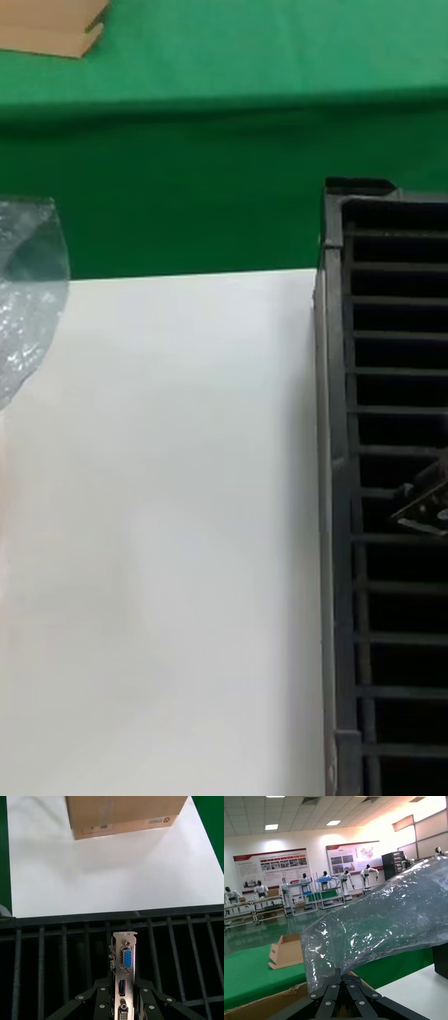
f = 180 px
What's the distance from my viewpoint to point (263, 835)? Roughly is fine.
Approx. 7.7 metres
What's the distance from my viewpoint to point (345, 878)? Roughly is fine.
Approx. 8.0 metres
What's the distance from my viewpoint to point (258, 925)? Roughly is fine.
Approx. 6.4 metres
